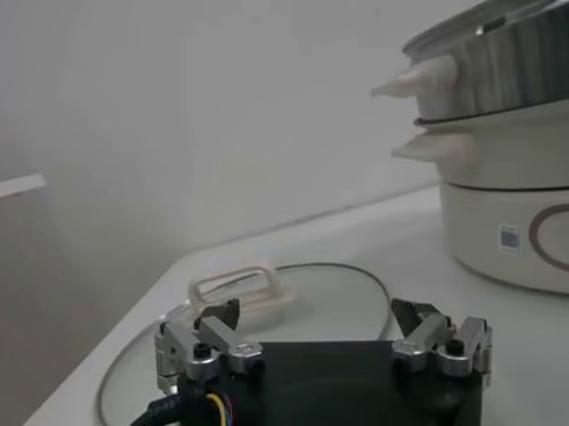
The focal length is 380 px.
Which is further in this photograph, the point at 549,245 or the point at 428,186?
the point at 428,186

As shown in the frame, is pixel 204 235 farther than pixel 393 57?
Yes

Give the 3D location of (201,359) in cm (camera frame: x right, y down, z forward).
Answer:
(-3.4, 6.0, 15.5)

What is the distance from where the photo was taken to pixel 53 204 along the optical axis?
760mm

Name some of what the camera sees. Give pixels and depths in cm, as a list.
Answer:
- lid (260, 305): 35.7 cm

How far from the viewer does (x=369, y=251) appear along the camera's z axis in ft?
1.632

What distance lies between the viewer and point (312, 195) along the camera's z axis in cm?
73.0

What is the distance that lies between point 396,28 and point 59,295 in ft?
2.773

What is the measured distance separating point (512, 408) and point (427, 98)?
0.786 feet

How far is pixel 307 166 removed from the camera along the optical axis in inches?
28.25

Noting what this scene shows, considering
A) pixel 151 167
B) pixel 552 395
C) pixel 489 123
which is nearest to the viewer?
pixel 552 395

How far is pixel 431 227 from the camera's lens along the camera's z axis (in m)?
0.511

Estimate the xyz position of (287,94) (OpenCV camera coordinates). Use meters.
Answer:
(0.007, -0.214, 0.689)

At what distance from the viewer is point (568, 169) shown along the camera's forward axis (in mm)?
237

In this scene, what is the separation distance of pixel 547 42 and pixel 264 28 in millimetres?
530

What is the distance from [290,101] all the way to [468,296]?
0.482 metres

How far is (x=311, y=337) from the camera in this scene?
336mm

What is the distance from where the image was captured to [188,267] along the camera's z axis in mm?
671
